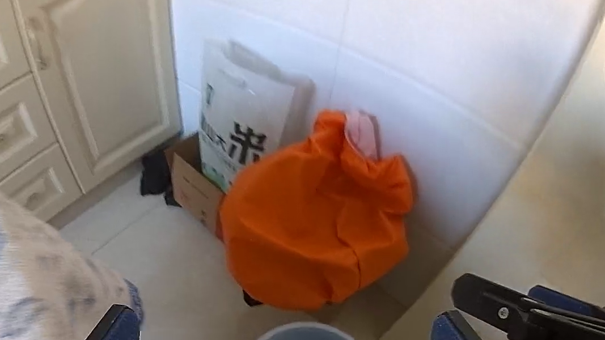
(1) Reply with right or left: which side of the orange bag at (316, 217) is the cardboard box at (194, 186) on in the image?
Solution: left
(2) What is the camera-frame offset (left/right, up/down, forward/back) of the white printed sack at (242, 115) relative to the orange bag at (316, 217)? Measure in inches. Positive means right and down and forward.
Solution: [-5.6, -8.1, 2.5]
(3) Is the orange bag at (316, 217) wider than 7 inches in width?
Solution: yes
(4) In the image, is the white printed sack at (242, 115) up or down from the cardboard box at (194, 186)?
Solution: up
